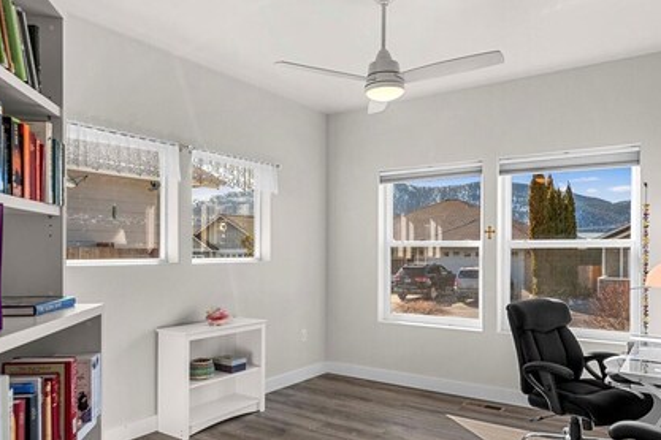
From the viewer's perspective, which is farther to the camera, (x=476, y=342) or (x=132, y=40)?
(x=476, y=342)

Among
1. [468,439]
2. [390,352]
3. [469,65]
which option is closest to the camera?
[469,65]

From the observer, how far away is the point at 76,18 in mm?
3238

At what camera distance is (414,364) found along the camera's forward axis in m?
4.72

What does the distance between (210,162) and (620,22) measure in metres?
3.05

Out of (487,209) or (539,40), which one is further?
(487,209)

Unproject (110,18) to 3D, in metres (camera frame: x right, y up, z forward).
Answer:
(-1.39, 1.27, 3.27)

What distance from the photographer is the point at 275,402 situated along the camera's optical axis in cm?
423

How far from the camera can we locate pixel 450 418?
3812 millimetres

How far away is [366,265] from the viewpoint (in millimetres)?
5091

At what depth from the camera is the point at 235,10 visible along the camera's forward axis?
3128 millimetres

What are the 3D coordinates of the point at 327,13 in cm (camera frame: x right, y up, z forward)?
(-2, 125, 313)

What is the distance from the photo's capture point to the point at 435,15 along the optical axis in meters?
3.13

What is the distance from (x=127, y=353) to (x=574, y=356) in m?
3.00

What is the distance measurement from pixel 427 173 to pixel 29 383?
4.09 m

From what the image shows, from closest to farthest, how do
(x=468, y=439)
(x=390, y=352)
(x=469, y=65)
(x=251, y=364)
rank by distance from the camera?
(x=469, y=65), (x=468, y=439), (x=251, y=364), (x=390, y=352)

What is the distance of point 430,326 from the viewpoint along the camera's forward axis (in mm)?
4670

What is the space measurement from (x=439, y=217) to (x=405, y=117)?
1.02 metres

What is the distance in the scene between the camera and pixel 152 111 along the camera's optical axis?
3699mm

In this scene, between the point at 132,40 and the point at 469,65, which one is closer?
the point at 469,65

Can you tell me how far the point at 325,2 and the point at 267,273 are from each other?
8.05 ft

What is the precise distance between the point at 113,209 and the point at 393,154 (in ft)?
8.71

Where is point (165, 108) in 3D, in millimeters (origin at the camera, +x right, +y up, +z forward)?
(-1219, 819, 3790)
